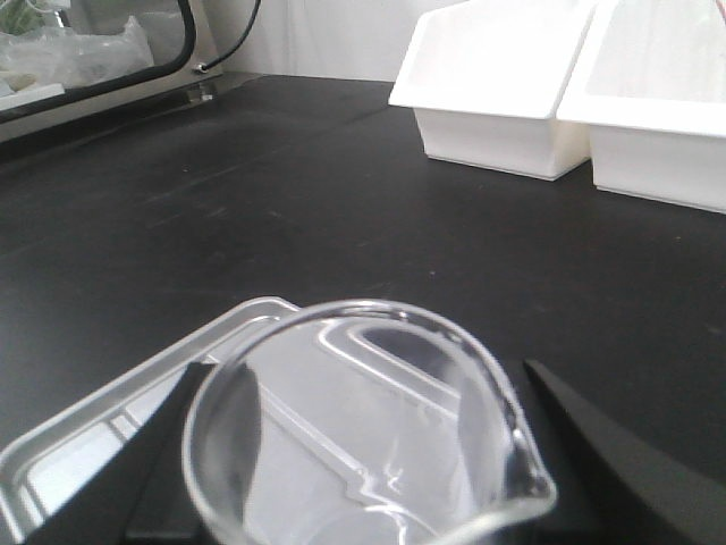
Prompt: How far is the surface at x=201, y=140 away from the surface at x=137, y=142?
Response: 109 mm or so.

Prompt: Please tell me the depth of the surface at x=593, y=137 as seen from the camera.
Response: 346 mm.

Prompt: What's the distance from my viewpoint to the surface at x=124, y=404?
Response: It's roughly 253 mm from the lens.

Prompt: Determine whether the surface at x=411, y=173 is positioned farther from the camera than the surface at x=201, y=140.
Response: No

Prompt: Work out how far the surface at x=136, y=149 is from the camera's viewpoint.
Response: It's 728 mm away.

Prompt: The surface at x=665, y=326 vs the surface at x=137, y=142, which is nearer the lens?
Response: The closer one is the surface at x=665, y=326.

